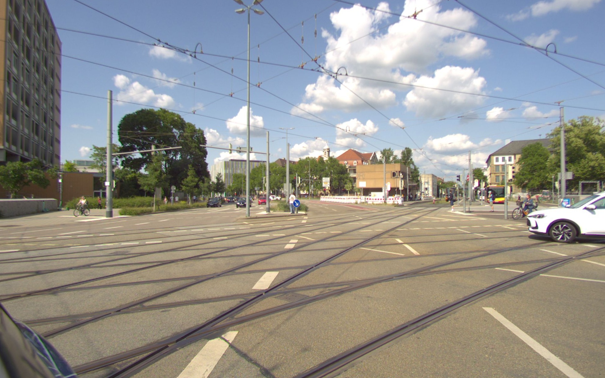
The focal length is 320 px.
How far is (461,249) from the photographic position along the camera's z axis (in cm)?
919

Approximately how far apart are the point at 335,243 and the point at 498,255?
465cm

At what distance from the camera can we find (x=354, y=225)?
17.8 meters

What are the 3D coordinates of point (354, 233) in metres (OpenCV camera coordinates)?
(2.22, 1.86, 13.85)

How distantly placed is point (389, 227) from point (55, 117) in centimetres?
8211

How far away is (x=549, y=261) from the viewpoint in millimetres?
7513

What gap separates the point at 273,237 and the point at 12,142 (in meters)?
50.8

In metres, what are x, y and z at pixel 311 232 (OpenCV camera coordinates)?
(0.39, 1.86, 14.07)

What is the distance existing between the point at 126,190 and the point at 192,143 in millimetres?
16542

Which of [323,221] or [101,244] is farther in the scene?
[323,221]

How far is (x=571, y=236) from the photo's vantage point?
1016 centimetres

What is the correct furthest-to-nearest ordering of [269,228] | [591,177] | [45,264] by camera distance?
[591,177] → [269,228] → [45,264]

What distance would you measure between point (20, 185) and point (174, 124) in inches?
1231

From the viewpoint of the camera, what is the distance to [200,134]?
222 feet

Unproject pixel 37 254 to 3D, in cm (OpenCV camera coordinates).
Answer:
(-738, 178, 886)

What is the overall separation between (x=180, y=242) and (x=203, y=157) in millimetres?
57931

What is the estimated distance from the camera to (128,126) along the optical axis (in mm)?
67742

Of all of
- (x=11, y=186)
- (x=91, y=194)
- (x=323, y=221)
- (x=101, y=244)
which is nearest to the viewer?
(x=101, y=244)

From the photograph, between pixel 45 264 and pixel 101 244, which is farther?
pixel 101 244

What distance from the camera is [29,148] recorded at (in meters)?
52.4

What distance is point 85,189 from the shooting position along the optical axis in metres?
48.2

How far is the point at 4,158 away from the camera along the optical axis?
4069 centimetres
